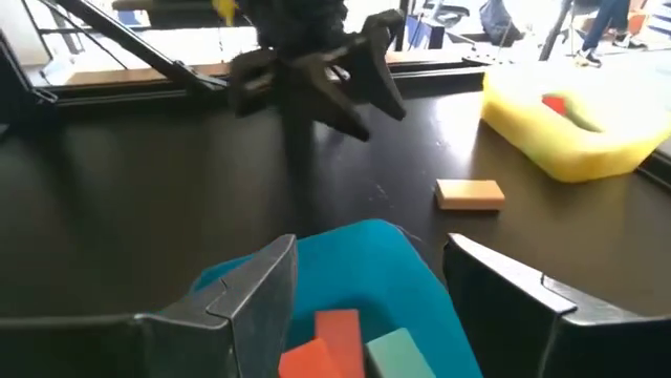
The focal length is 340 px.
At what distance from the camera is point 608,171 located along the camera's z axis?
371mm

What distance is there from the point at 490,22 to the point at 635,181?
11.768 ft

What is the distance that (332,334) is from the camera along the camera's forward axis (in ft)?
0.68

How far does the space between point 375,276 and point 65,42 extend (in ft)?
11.61

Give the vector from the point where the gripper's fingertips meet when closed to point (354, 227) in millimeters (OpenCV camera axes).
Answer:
(-3, 5, 102)

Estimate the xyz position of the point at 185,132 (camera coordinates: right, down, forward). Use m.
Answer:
(-0.197, -0.070, 0.426)

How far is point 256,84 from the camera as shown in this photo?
0.836 ft

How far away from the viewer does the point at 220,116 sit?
463mm

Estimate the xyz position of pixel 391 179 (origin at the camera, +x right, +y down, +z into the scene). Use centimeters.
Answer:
(5.3, -1.1, 36.8)

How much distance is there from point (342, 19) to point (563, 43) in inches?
153.16

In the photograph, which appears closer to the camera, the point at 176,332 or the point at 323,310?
the point at 176,332

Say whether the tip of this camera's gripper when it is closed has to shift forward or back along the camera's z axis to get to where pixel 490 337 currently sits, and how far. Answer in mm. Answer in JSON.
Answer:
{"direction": "back", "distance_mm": 31}

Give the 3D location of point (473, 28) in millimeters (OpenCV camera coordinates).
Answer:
(1307, -1596, 3383)

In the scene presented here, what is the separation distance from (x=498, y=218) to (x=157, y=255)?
305 millimetres

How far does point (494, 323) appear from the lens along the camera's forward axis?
0.252 feet

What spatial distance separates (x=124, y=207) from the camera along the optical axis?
0.32 meters

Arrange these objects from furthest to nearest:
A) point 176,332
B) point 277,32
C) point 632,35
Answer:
1. point 632,35
2. point 277,32
3. point 176,332

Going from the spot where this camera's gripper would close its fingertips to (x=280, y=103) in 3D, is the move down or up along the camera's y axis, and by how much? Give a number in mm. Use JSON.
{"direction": "up", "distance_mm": 87}

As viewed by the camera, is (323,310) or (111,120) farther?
(111,120)

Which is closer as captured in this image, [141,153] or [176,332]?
[176,332]

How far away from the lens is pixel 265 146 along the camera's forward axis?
0.41 metres

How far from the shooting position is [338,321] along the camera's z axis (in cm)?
21.3

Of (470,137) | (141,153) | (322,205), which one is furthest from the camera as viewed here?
(470,137)

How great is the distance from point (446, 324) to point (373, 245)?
0.203 feet

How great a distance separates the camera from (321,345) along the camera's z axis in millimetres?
188

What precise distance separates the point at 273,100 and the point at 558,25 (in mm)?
3334

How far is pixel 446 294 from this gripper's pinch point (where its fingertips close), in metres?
0.09
